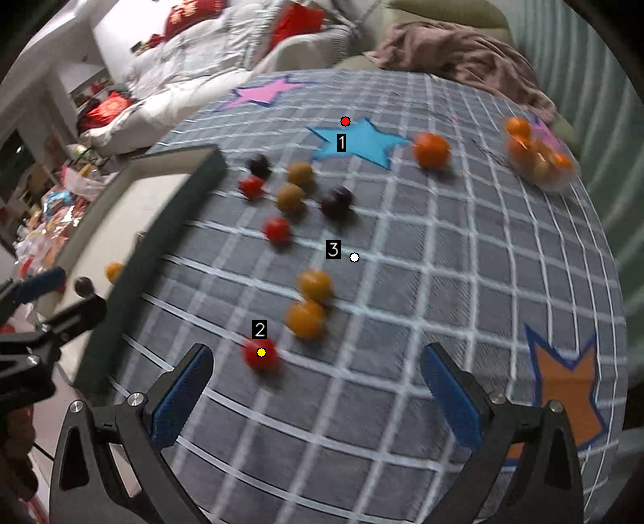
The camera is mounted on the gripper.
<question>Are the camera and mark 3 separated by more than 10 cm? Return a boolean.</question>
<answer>True</answer>
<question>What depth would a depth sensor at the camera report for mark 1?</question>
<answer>28.8 cm from the camera.</answer>
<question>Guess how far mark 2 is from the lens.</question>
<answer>The depth is 13.5 cm.</answer>
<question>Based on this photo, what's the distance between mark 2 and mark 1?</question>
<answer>The distance is about 30.4 cm.</answer>
